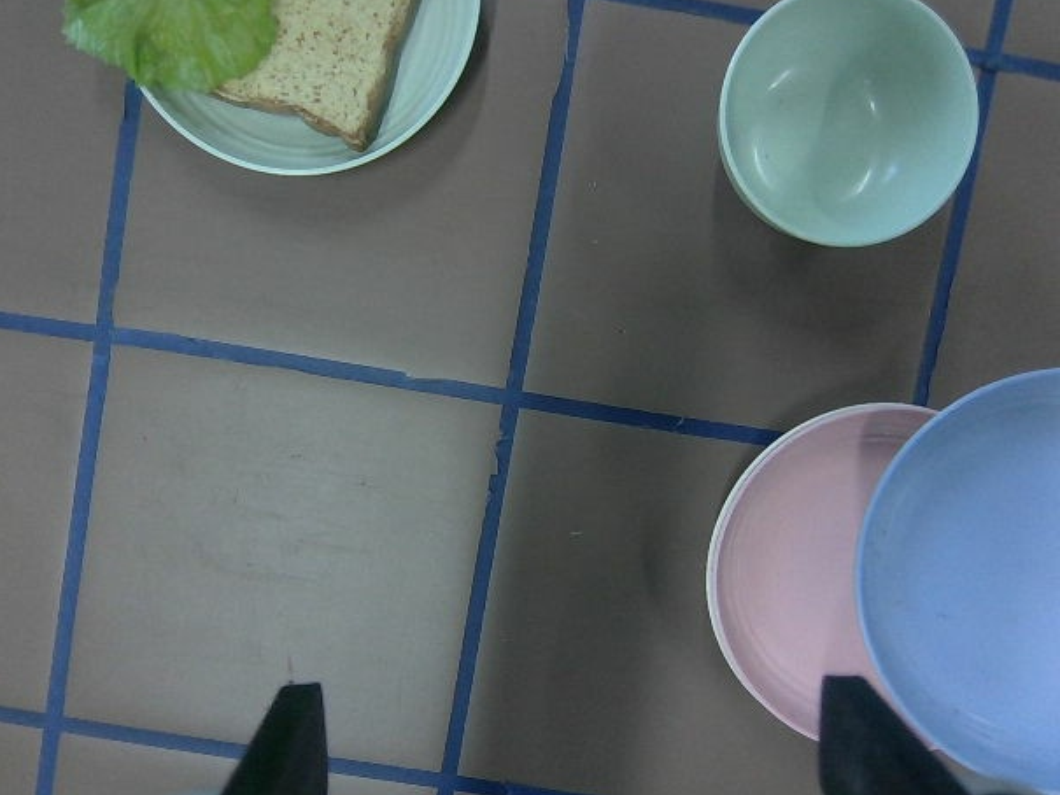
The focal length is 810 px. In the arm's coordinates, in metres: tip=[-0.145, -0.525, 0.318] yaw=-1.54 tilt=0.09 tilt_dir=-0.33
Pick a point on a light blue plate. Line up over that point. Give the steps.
Light blue plate: pixel (961, 534)
Spot straight below the gripper: (513, 487)
Offset right in the image ≈ 0.254 m
Offset up in the image ≈ -0.031 m
Image right, in the arm's axes = (cos(yaw), sin(yaw)) = (cos(-1.54), sin(-1.54)) = (0.031, -1.000)
Image up, in the arm's axes = (-sin(yaw), cos(yaw)) = (1.000, 0.031)
Move = offset right * image right + offset up * image up = 0.254 * (0.031, -1.000) + (-0.031) * (1.000, 0.031) = (-0.023, -0.255) m
Goal = tip + move = (-0.145, -0.525) + (-0.023, -0.255) = (-0.168, -0.780) m
Length of the move = sqrt((-0.023)^2 + (-0.255)^2) = 0.256 m
Lined up to begin with (within 0.02 m)? 0.256 >= 0.02, so no
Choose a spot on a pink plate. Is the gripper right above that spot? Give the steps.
Pink plate: pixel (789, 522)
Spot straight below the gripper: (513, 487)
Offset right in the image ≈ 0.163 m
Offset up in the image ≈ -0.024 m
Image right, in the arm's axes = (cos(yaw), sin(yaw)) = (cos(-1.54), sin(-1.54)) = (0.031, -1.000)
Image up, in the arm's axes = (-sin(yaw), cos(yaw)) = (1.000, 0.031)
Move = offset right * image right + offset up * image up = 0.163 * (0.031, -1.000) + (-0.024) * (1.000, 0.031) = (-0.019, -0.164) m
Goal = tip + move = (-0.145, -0.525) + (-0.019, -0.164) = (-0.164, -0.689) m
Length of the move = sqrt((-0.019)^2 + (-0.164)^2) = 0.165 m
Lined up (within 0.02 m)? 0.165 >= 0.02, so no
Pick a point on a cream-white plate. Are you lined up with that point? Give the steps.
Cream-white plate: pixel (272, 142)
Spot straight below the gripper: (513, 487)
Offset right in the image ≈ -0.133 m
Offset up in the image ≈ 0.203 m
Image right, in the arm's axes = (cos(yaw), sin(yaw)) = (cos(-1.54), sin(-1.54)) = (0.031, -1.000)
Image up, in the arm's axes = (-sin(yaw), cos(yaw)) = (1.000, 0.031)
Move = offset right * image right + offset up * image up = -0.133 * (0.031, -1.000) + 0.203 * (1.000, 0.031) = (0.199, 0.139) m
Goal = tip + move = (-0.145, -0.525) + (0.199, 0.139) = (0.054, -0.386) m
Length of the move = sqrt(0.199^2 + 0.139^2) = 0.243 m
Lined up (within 0.02 m)? 0.243 >= 0.02, so no
